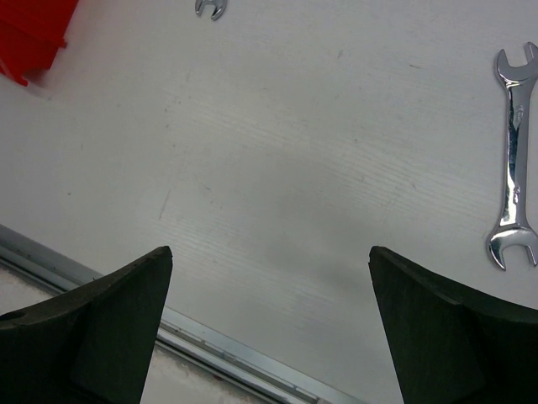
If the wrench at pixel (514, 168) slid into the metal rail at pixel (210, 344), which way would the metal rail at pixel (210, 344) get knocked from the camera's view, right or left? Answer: left
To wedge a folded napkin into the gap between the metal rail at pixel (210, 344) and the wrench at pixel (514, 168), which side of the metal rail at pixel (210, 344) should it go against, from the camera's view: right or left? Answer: right
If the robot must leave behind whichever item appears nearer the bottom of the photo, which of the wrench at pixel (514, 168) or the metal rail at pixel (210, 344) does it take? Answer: the wrench
